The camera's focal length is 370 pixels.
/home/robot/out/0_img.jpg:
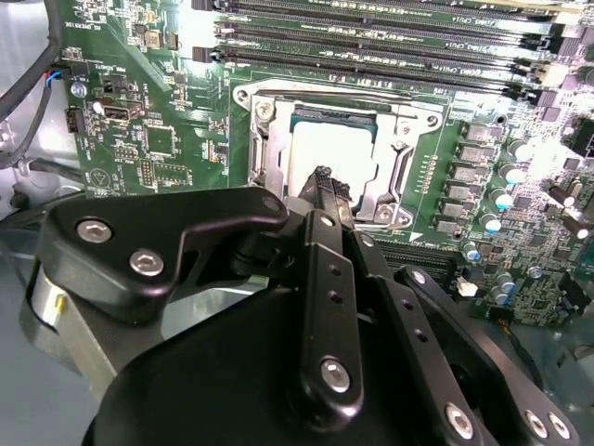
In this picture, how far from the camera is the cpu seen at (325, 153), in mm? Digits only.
185
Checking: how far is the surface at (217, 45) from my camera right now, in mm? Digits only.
171
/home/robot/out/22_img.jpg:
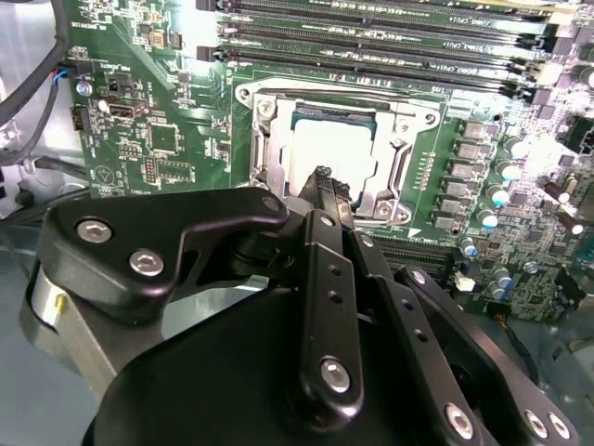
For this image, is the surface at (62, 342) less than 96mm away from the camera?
Yep
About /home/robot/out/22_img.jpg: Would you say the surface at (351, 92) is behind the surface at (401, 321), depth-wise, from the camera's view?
Yep
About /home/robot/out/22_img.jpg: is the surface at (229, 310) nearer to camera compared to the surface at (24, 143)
Yep
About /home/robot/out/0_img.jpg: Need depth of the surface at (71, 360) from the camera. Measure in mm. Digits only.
77
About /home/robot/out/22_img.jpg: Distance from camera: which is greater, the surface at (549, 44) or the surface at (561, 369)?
surface at (561, 369)
